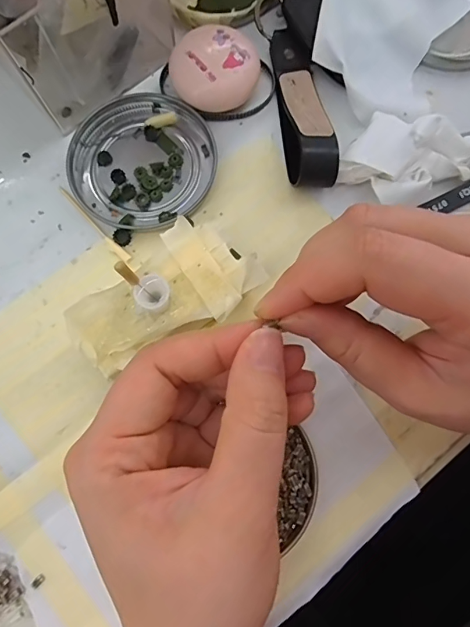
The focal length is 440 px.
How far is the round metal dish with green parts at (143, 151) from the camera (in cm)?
24.3
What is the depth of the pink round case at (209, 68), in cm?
24.5
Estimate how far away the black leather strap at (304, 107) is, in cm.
23.9
